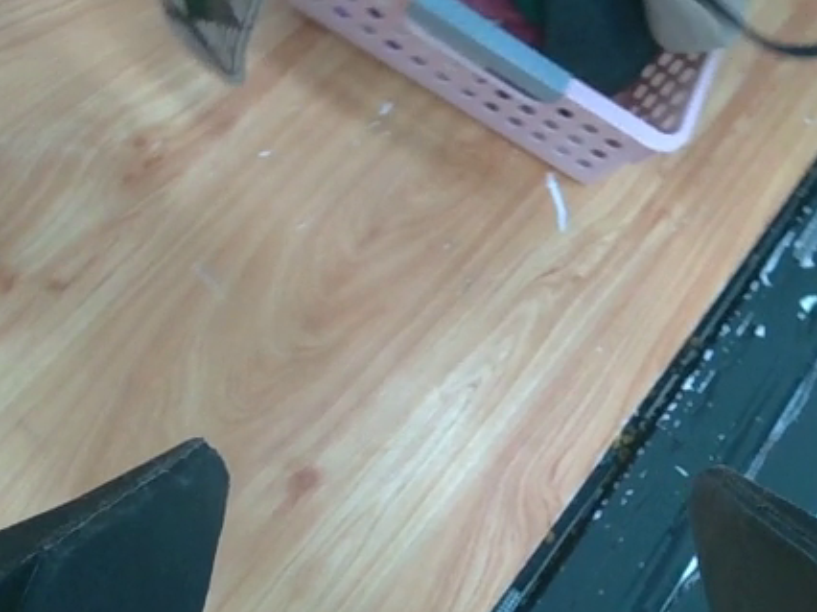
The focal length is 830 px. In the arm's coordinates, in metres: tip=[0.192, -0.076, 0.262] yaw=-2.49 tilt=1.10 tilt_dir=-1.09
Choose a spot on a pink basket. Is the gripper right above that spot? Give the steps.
Pink basket: at (591, 133)
Going straight down, the gripper lands at: (279, 512)
Offset right in the picture ≈ 0.135 m
Offset up in the picture ≈ 0.188 m
Picture right, in the arm's axes = (cos(yaw), sin(yaw)) = (cos(-2.49), sin(-2.49)) = (-0.795, -0.606)
Picture up, in the arm's axes = (-sin(yaw), cos(yaw)) = (0.606, -0.795)
Move = offset right * picture right + offset up * picture up = 0.135 * (-0.795, -0.606) + 0.188 * (0.606, -0.795) = (0.007, -0.231) m
New position = tip + move = (0.192, -0.076) + (0.007, -0.231) = (0.199, -0.307) m
Length of the move = sqrt(0.007^2 + (-0.231)^2) = 0.231 m
Lined up (within 0.02 m)? 0.231 >= 0.02, so no
